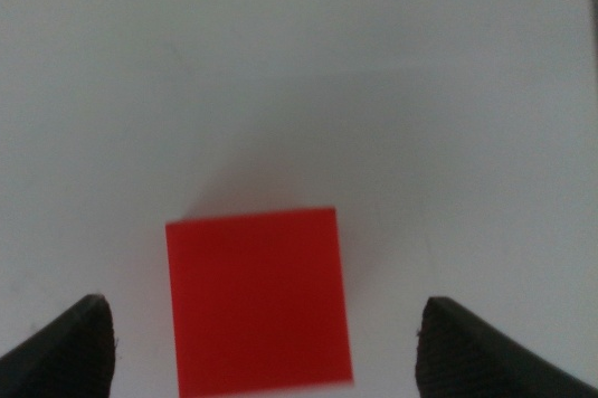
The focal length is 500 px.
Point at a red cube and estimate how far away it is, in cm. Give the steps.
Location: (258, 297)
Edges: (173, 310), (343, 293)
Size in pixels = √((343 - 173)² + (310 - 293)²) = 171 px
Physical size ≈ 4.6 cm
Depth = focal length · physical size / size in pixels = 500 · 4.6 / 171 = 13.5 cm
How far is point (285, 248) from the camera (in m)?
0.139
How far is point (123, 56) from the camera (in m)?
0.193
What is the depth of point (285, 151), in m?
0.193
